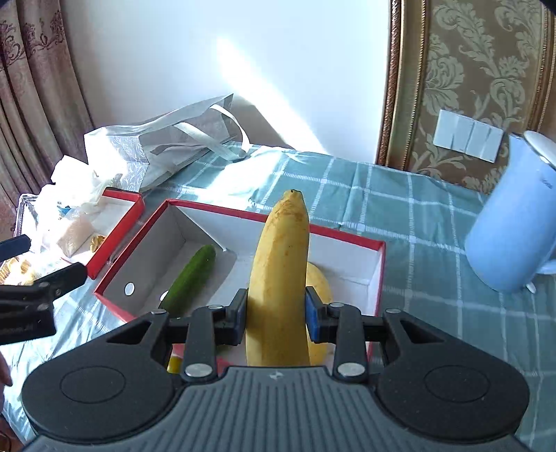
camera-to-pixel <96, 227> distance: 465 millimeters
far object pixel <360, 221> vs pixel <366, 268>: pixel <360, 221>
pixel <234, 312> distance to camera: 100 millimeters
